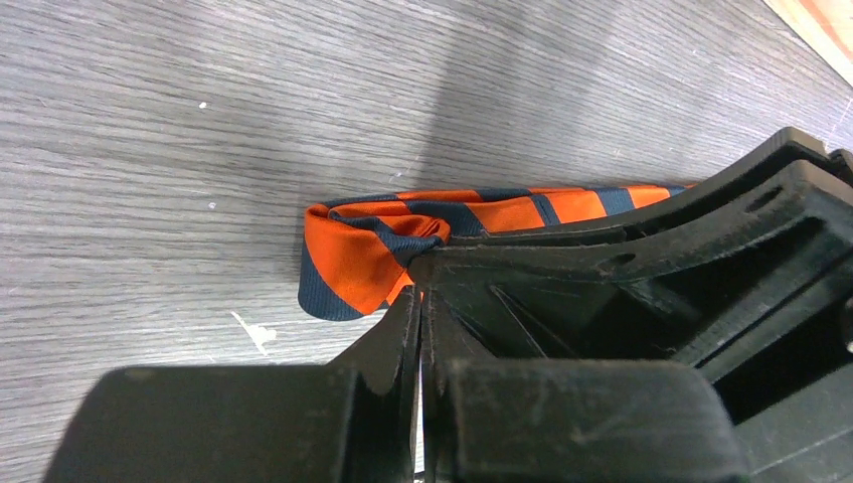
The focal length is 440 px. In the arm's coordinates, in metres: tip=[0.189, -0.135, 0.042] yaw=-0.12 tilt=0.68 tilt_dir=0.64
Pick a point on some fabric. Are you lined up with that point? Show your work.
Fabric: pixel (368, 231)
Where the gripper would land if lowered straight down: (380, 260)
Error right in the picture ≈ -0.012 m
Error up in the picture ≈ 0.022 m
Picture right, in the arm's axes = (cos(yaw), sin(yaw)) = (cos(-0.12), sin(-0.12)) = (0.993, -0.120)
Picture up, in the arm's axes = (-sin(yaw), cos(yaw)) = (0.120, 0.993)
Move = error right · picture right + error up · picture up = -0.012 · (0.993, -0.120) + 0.022 · (0.120, 0.993) = (-0.009, 0.023) m
New position = tip + move = (0.189, -0.135) + (-0.009, 0.023) = (0.180, -0.112) m
Distance to move = √((-0.009)² + 0.023²) = 0.025 m
Lined up (within 0.02 m)? 0.025 ≥ 0.02, so no
